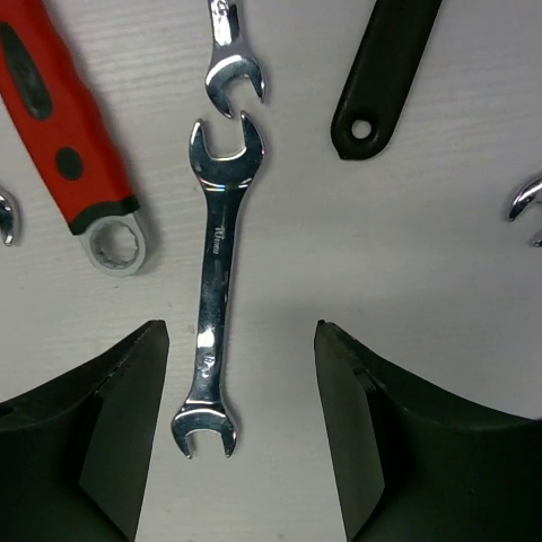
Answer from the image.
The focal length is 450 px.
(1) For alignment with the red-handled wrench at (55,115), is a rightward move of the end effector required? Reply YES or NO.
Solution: NO
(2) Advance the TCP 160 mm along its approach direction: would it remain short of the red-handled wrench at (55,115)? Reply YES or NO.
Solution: NO
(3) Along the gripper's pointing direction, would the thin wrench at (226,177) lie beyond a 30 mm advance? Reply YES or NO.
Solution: YES
